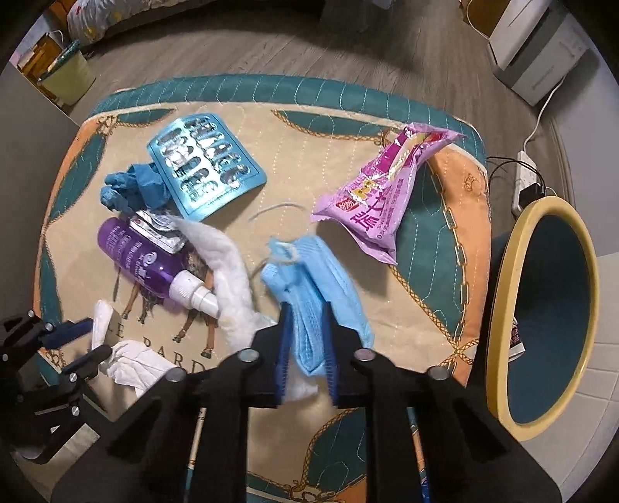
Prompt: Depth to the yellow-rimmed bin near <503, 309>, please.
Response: approximately 0.124m

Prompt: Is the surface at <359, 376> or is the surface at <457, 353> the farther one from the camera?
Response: the surface at <457, 353>

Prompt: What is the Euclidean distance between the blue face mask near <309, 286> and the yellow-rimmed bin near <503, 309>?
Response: approximately 0.141m

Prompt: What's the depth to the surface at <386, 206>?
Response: approximately 0.133m

